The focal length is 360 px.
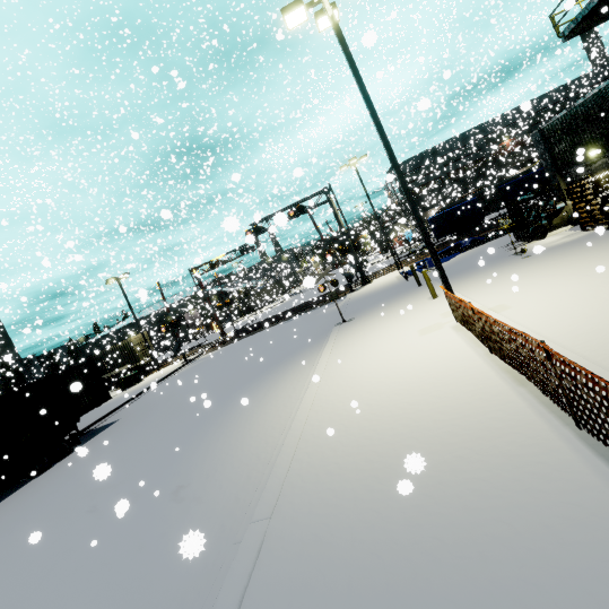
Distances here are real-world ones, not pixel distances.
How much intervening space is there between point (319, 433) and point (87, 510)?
6665 mm

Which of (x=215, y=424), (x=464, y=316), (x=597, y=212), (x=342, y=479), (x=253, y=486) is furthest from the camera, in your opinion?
(x=597, y=212)

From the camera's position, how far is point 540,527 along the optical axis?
3.36 meters

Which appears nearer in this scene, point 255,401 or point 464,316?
point 464,316

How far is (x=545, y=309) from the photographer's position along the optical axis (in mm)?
8624

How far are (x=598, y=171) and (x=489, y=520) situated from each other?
61.8 ft

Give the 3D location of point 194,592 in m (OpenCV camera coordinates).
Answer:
(-1.41, 3.69, 4.92)

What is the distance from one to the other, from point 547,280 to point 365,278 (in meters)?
19.8

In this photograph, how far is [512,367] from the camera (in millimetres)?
6271

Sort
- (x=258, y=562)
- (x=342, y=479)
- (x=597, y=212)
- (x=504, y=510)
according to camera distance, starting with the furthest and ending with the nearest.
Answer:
(x=597, y=212) > (x=342, y=479) > (x=258, y=562) > (x=504, y=510)

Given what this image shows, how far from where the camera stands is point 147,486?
916 cm

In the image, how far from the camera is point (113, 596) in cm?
561

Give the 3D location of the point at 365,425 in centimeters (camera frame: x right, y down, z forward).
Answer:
(110, 215, 664)

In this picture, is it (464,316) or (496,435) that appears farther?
(464,316)

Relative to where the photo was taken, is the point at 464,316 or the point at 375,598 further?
the point at 464,316

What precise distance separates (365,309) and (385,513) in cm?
1477

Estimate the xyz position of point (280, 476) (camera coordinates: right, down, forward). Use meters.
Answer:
(-0.39, 2.81, 6.17)

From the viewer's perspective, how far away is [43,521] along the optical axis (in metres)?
9.99

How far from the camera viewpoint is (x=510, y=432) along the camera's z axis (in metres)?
4.74

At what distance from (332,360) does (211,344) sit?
3026 centimetres

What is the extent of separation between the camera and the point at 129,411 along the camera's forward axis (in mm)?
21332

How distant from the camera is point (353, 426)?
6.79 metres

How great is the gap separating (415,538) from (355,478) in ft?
4.89
